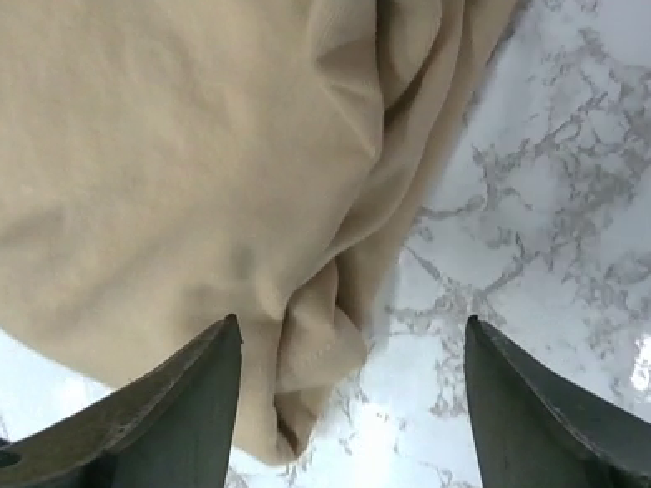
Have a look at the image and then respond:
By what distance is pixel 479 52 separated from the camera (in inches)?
5.80

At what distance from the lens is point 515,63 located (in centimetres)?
15.1

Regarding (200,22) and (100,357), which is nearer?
(200,22)

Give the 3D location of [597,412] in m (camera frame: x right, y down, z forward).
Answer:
(0.039, 0.024, 0.090)

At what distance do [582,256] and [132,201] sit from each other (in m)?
0.119

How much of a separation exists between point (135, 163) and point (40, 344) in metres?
0.075

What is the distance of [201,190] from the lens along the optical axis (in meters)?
0.167

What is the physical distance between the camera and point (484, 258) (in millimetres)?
172

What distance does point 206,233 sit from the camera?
0.553 ft

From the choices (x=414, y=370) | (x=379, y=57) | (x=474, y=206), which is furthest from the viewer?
(x=414, y=370)

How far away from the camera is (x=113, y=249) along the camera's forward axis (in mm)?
185

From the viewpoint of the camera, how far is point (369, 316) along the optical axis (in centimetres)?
19.2

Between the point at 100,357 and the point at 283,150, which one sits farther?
the point at 100,357

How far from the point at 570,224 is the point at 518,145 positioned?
0.024 meters

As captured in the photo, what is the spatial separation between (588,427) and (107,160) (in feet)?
0.471

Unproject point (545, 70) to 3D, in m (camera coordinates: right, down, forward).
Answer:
(0.051, -0.041, 0.149)

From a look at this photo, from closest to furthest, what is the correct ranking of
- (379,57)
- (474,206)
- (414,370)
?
(379,57)
(474,206)
(414,370)

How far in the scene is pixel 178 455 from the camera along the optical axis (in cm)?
9.9

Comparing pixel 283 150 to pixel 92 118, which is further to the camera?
pixel 92 118

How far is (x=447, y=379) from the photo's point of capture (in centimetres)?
19.0

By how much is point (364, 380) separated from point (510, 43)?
109 millimetres

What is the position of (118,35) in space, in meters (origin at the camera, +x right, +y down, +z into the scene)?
(-0.052, -0.053, 0.166)

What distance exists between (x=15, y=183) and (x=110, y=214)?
1.40 inches
